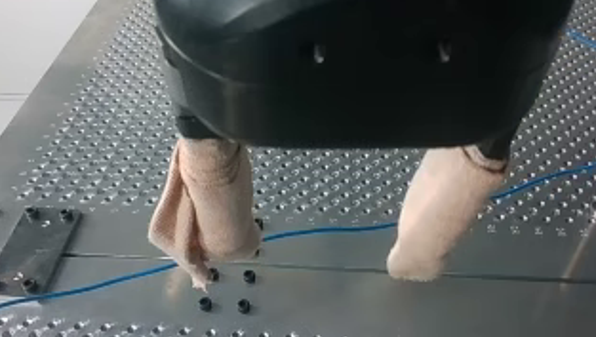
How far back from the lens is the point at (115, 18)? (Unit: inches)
Roughly 32.1 inches.
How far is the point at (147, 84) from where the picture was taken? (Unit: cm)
Its depth is about 68.7 centimeters.
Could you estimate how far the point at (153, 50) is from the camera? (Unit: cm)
Its depth is about 74.7 centimeters.
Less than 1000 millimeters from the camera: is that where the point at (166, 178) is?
yes
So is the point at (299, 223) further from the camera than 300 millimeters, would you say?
yes
